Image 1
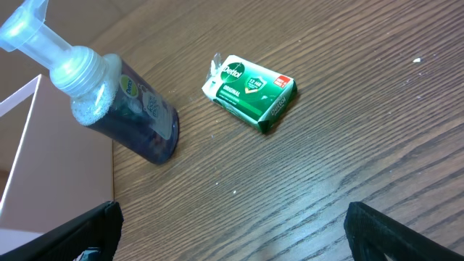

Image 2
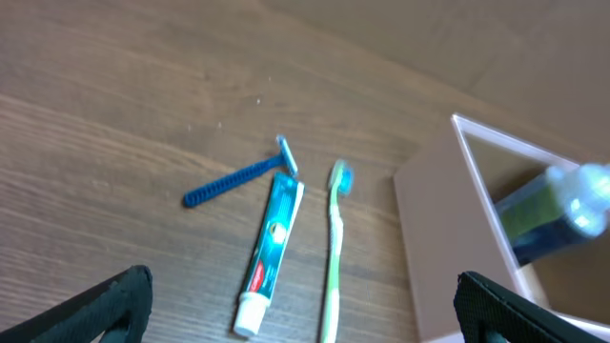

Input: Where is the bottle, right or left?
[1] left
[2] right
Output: 2
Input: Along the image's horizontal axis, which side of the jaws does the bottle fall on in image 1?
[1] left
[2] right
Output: 1
